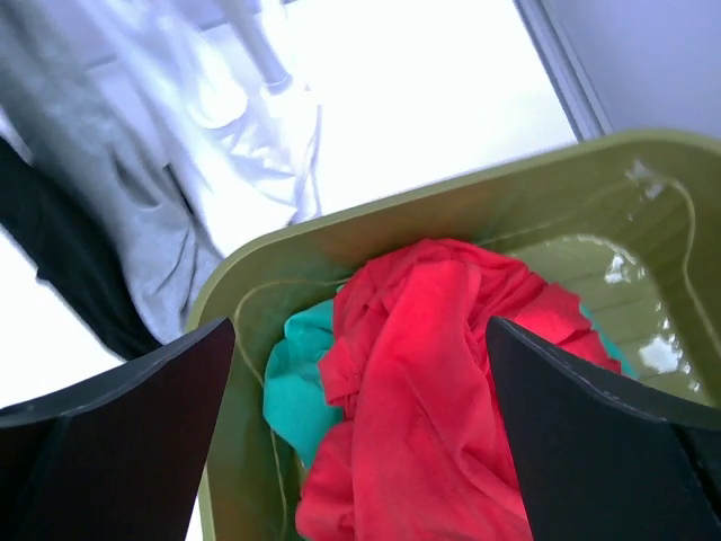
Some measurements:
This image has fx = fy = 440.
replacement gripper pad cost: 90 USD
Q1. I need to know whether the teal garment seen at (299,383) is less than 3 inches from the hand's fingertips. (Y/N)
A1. N.

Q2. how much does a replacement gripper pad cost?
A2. A replacement gripper pad costs 90 USD.

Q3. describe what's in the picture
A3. Two dark gripper fingers reach over an olive-green bin holding red and teal cloth, with white, grey and black fabric on a white surface beside it.

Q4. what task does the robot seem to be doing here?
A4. It seems to be handling clothes or cloths, either picking them from a bin or placing them in it.

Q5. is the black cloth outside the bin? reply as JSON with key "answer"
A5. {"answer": "yes"}

